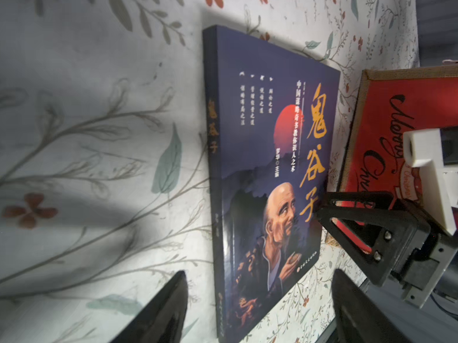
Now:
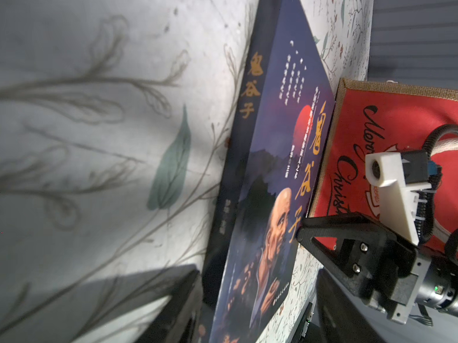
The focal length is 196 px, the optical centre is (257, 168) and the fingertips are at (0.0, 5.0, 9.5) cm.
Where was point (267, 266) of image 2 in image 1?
[275, 247]
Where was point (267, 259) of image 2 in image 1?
[274, 242]
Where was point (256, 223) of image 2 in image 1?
[247, 221]
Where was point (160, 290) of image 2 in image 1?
[167, 250]
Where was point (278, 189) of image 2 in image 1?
[269, 189]
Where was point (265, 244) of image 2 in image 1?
[267, 232]
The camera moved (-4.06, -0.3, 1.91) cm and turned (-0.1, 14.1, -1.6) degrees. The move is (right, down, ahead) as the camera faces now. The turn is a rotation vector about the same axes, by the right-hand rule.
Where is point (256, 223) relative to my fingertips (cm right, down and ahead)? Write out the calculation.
Match in image 1: (247, 221)
Lens distortion: small
Without the rotation = (247, 221) rotated by (0.1, -14.1, 1.6) degrees = (195, 222)
Parallax in x = 195 − 256 = -61 px
Pixels from centre = 195 − 257 = -62 px
Depth = (focal length × move right − pixels from centre × move ahead) ÷ parallax = (196 × (-4.06) − (-62) × 1.91) ÷ (-61) = (-795.76 − (-118.42)) ÷ (-61) = -677.34 ÷ (-61) = 11.1 cm
Right of the camera ≈ -0.1 cm
Down from the camera ≈ 2.9 cm
From the fingertips = (right, down, depth) − fingertips = (-0.1, 2.9, 11.1) − (0.0, 5.0, 9.5) = (-0.1, -2.1, 1.6) cm
Between the fingers? no
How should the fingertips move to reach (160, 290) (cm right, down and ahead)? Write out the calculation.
Match in image 1: (167, 250)
Lens distortion: small
Without the rotation = (167, 250) rotated by (0.1, -14.1, 1.6) degrees = (97, 260)
Parallax in x = 97 − 160 = -63 px
Pixels from centre = 97 − 257 = -160 px
Depth = (focal length × move right − pixels from centre × move ahead) ÷ parallax = (196 × (-4.06) − (-160) × 1.91) ÷ (-63) = (-795.76 − (-305.6)) ÷ (-63) = -490.16 ÷ (-63) = 7.8 cm
Right of the camera ≈ -3.9 cm
Down from the camera ≈ 4.6 cm
From the fingertips = (right, down, depth) − fingertips = (-3.9, 4.6, 7.8) − (0.0, 5.0, 9.5) = (-3.9, -0.4, -1.7) cm
Between the fingers? maybe
